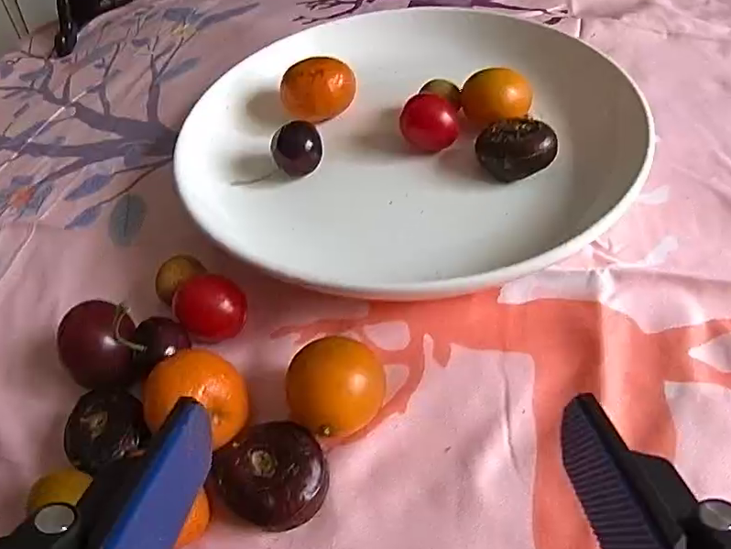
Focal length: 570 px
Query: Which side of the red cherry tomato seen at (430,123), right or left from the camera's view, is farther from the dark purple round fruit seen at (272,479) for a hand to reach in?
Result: Right.
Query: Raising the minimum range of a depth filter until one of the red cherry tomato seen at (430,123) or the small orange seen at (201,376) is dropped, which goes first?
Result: The small orange.
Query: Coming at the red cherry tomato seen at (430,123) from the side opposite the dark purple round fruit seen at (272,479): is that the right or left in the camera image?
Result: Right.
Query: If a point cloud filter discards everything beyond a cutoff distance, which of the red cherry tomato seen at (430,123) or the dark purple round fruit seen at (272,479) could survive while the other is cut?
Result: The dark purple round fruit.
